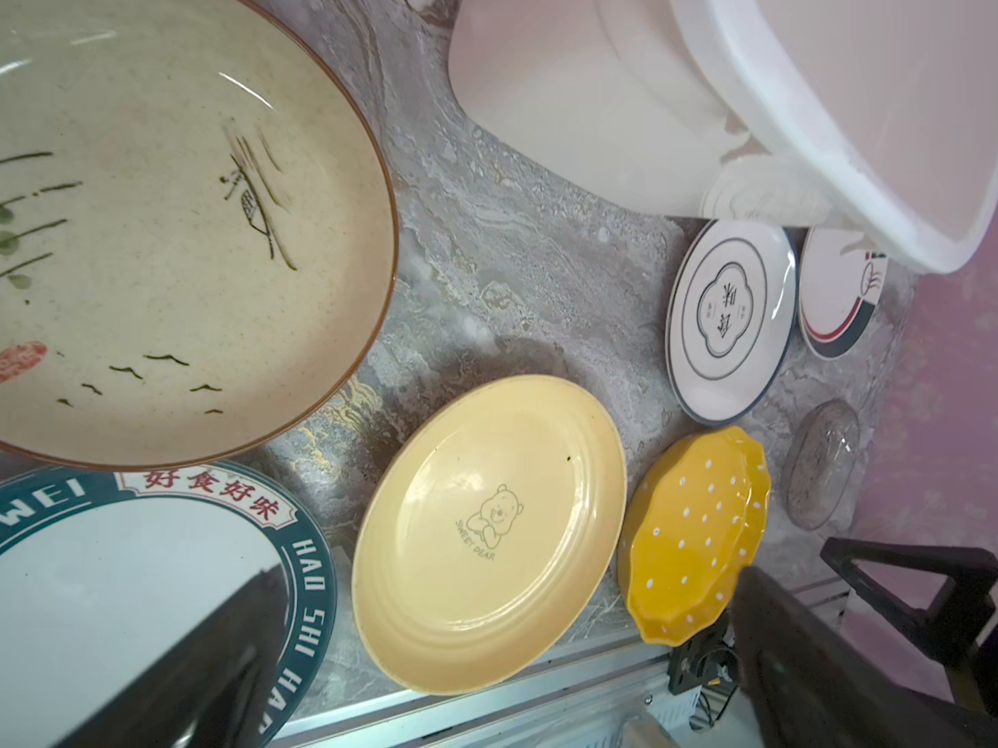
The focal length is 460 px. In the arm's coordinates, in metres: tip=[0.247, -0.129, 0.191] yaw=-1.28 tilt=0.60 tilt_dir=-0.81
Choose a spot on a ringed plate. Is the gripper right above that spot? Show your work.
Ringed plate: at (731, 319)
Going straight down, the gripper lands at: (341, 388)
Error right in the picture ≈ 0.343 m
Error up in the picture ≈ -0.008 m (measured parallel to the ground, though from here the point appears above the landing spot)
Picture right, in the arm's axes = (cos(yaw), sin(yaw)) = (cos(-1.28), sin(-1.28)) = (0.287, -0.958)
Picture up, in the arm's axes = (-sin(yaw), cos(yaw)) = (0.958, 0.287)
Move = error right × picture right + error up × picture up = 0.343 × (0.287, -0.958) + (-0.008) × (0.958, 0.287) = (0.091, -0.331) m
Goal = tip + move = (0.247, -0.129) + (0.091, -0.331) = (0.338, -0.460) m
Distance to move = √(0.091² + (-0.331)²) = 0.343 m
Lined up (within 0.02 m)? 0.343 ≥ 0.02, so no
